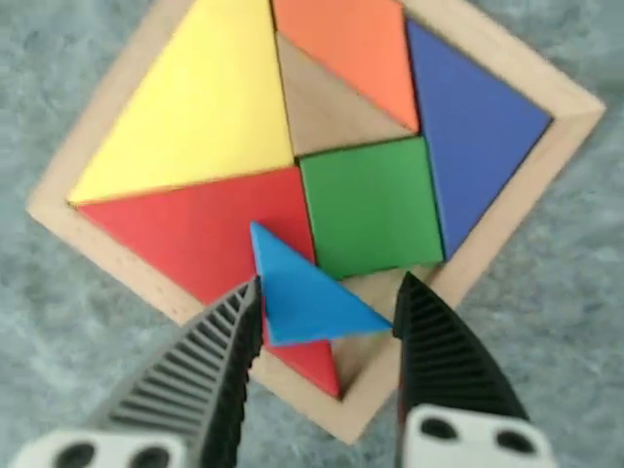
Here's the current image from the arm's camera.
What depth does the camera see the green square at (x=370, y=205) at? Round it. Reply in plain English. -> The green square at (x=370, y=205) appears at a camera distance of 12 centimeters.
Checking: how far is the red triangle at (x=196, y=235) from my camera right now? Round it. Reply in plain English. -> The distance from the camera to the red triangle at (x=196, y=235) comes out to 12 centimeters.
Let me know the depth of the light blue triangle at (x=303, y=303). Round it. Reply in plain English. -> As far as I can tell, the light blue triangle at (x=303, y=303) is 12 centimeters from the camera.
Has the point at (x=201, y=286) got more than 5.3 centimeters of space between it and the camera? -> Yes
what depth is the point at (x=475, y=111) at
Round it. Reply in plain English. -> The point at (x=475, y=111) appears at a camera distance of 12 centimeters.
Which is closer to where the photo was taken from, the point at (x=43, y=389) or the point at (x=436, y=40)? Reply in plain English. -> Between the point at (x=43, y=389) and the point at (x=436, y=40), the one that comes first in depth is the point at (x=436, y=40).
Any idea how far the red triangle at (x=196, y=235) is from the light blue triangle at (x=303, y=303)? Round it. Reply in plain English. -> The real-world distance between the red triangle at (x=196, y=235) and the light blue triangle at (x=303, y=303) is approximately 4 centimeters.
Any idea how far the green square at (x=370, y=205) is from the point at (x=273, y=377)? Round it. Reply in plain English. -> The green square at (x=370, y=205) and the point at (x=273, y=377) are 6 centimeters apart.
